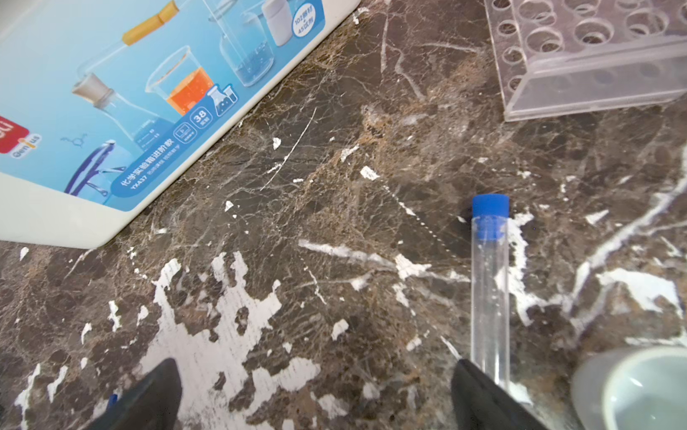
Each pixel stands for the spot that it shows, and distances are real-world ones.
The direct distance between the spot at pixel <601, 192> and the spot at pixel <494, 342> works out to 0.087 m.
The estimated depth of the spot at pixel <601, 192> from the camera is 0.153 m.
The Euclidean distance from the spot at pixel <588, 292> to the spot at pixel <542, 202> measures 0.042 m.
In this image, the depth of the spot at pixel <542, 202> is roughly 0.156 m.
The spot at pixel <494, 342> has a depth from the camera of 0.141 m.
By my estimate, the spot at pixel <606, 328> is 0.137 m from the camera.
The camera sees the spot at pixel <96, 29> at a depth of 0.103 m.
The distance from the camera to the spot at pixel <588, 292> is 0.142 m.
